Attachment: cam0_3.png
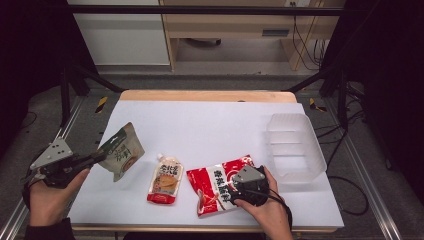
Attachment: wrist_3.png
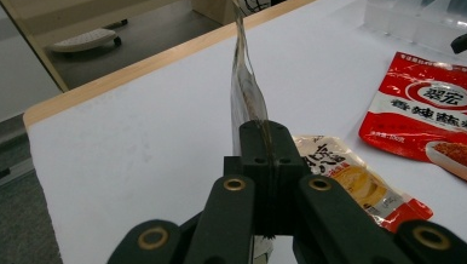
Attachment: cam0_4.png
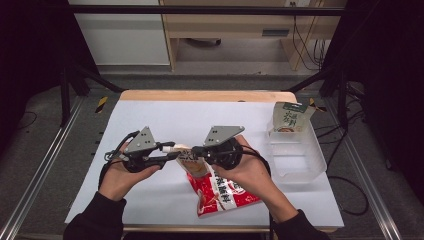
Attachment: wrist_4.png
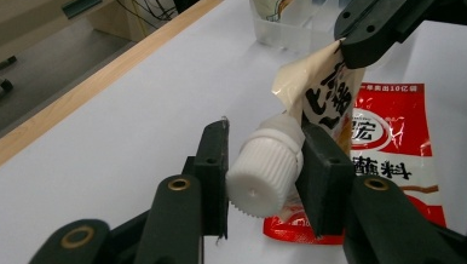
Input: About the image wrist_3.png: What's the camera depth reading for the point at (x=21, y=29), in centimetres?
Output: 110.6
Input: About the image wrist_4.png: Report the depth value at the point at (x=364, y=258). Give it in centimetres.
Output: 6.3
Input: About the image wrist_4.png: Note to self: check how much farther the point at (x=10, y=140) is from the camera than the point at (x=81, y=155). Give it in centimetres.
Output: 5.9
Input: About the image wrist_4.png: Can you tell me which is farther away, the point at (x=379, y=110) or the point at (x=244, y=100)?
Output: point at (x=244, y=100)
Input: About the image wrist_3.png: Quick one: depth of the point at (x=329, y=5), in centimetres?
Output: 62.1
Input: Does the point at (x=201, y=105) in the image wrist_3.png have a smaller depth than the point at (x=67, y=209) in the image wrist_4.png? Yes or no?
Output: No.
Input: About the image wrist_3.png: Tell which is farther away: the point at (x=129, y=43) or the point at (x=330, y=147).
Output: point at (x=129, y=43)
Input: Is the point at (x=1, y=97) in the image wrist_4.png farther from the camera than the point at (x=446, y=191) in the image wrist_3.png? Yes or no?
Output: Yes.
